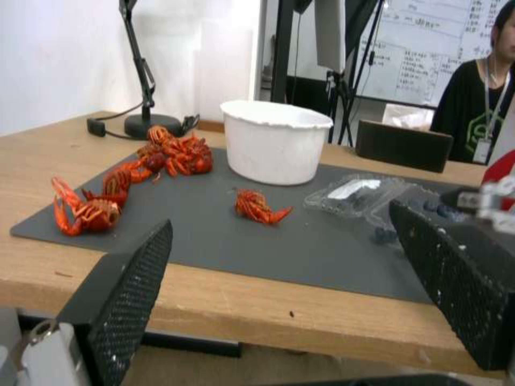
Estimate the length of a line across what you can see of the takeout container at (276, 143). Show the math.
True span ≈ 17.9 cm
Endpoints: (225, 137), (321, 149)
Span in pixels = √((321 − 225)² + (149 − 137)²) = 97 px
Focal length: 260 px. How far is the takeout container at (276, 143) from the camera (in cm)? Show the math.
Distance from the camera = focal length × true span ÷ span in pixels = 260 × 17.9 ÷ 97 = 48.0 cm
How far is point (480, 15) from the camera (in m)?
2.190
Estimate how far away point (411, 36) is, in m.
2.257
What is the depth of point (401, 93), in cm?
239.2
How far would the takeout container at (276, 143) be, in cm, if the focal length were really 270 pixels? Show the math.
Distance from the camera = focal length × true span ÷ span in pixels = 270 × 17.9 ÷ 97 = 49.8 cm
